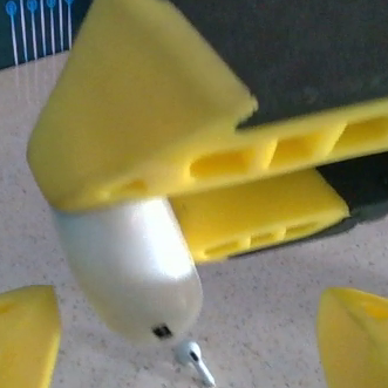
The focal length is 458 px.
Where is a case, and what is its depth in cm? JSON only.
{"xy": [127, 266], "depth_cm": 7.5}
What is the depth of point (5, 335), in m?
0.069
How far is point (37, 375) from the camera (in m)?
0.079
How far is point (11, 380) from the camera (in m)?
0.069
